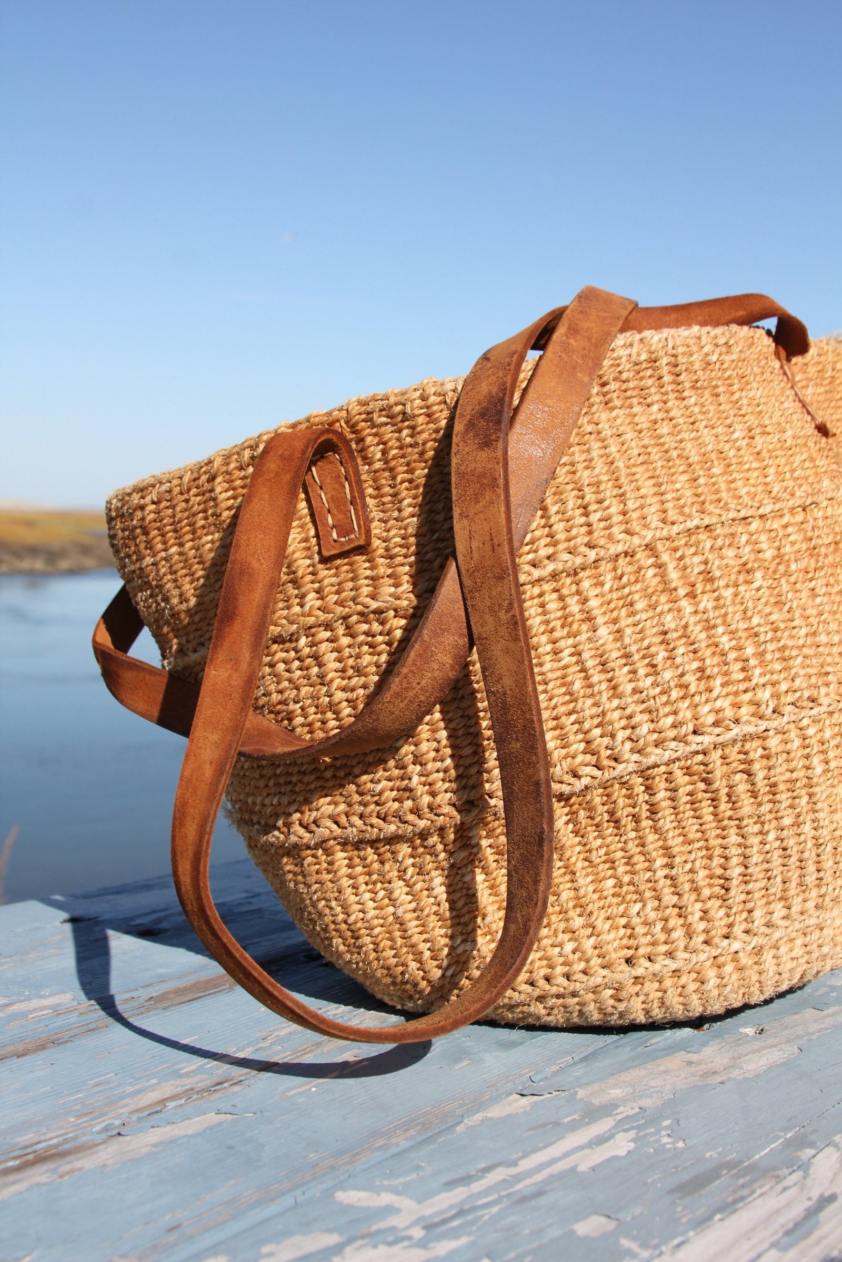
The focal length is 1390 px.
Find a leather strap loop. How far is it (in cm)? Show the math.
Location: (433, 647)
Edge pixels: (226, 969), (590, 288)
Span in the image = sqrt((590 - 226)^2 + (969 - 288)^2) = 772 px
True span: about 32.0 cm
Depth = focal length * true span / span in the image = 1390 * 32.0 / 772 = 57.6 cm
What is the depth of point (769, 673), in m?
0.59
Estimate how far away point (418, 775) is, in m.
0.59
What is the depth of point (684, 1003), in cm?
60.9
